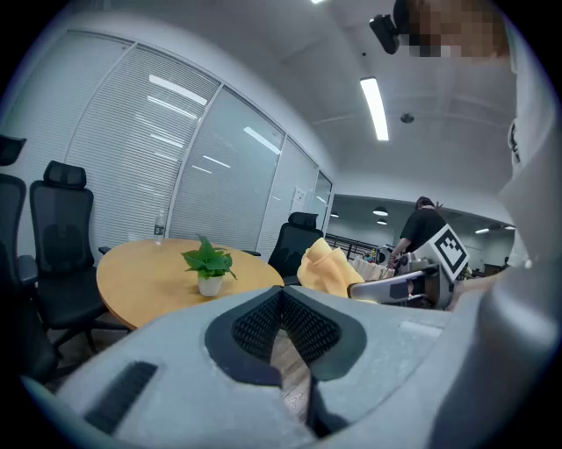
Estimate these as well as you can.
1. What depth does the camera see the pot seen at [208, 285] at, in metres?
0.42
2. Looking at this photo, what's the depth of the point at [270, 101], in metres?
1.54
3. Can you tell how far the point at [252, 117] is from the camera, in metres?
1.39
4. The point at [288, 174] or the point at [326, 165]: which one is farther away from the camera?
point at [326, 165]
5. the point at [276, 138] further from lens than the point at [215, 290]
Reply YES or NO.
YES.
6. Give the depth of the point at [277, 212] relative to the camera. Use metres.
2.01
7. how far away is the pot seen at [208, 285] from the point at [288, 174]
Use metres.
1.94
